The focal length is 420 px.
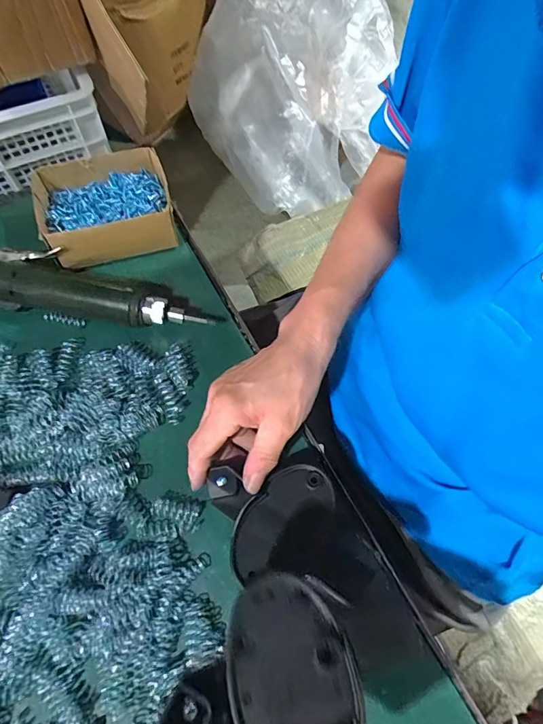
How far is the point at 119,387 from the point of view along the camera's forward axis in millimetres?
377

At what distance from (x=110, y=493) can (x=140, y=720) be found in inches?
6.07

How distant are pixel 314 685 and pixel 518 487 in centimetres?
16.0

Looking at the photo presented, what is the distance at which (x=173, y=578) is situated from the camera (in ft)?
1.069

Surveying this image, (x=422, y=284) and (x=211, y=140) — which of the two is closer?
(x=422, y=284)

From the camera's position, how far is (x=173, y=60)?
1.261 m

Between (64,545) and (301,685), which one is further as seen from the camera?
(64,545)

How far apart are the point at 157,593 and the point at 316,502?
14.0 cm

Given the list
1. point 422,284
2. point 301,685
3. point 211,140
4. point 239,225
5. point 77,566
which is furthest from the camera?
point 239,225

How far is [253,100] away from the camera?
1.023 metres

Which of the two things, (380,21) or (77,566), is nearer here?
(77,566)

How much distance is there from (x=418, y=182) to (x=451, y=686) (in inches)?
14.05

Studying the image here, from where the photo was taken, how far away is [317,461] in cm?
36.9

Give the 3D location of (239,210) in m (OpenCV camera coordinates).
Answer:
(-0.102, -0.477, 1.318)

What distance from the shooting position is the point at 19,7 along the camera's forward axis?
0.545 metres

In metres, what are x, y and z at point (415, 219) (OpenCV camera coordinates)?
(0.102, -0.101, 0.296)

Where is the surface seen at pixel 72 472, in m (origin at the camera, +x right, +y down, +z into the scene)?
(-0.164, 0.091, 0.344)

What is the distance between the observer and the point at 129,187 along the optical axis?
0.445 m

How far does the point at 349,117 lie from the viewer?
920mm

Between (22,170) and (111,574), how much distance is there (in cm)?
78.8

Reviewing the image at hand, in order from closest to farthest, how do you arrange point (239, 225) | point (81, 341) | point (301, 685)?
point (301, 685) → point (81, 341) → point (239, 225)

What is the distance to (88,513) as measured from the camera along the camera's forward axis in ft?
1.096

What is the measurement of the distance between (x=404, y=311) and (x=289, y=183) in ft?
2.643
